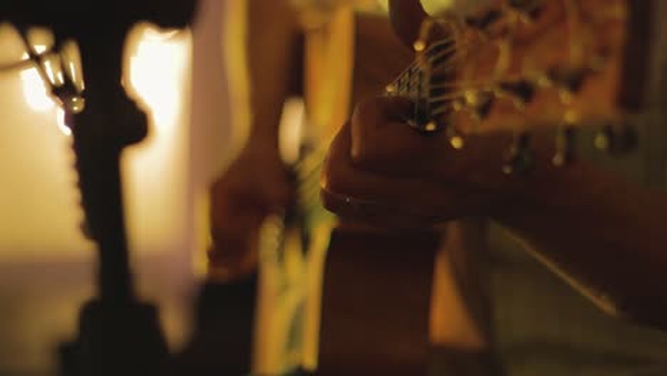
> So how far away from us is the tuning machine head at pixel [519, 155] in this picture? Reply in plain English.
Around 0.653 m.
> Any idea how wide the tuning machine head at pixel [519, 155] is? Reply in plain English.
Approximately 0.015 m.
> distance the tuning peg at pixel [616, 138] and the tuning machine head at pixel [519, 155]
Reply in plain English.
They're about 0.076 m apart.
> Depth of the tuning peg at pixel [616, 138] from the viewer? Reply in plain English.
About 0.588 m from the camera.
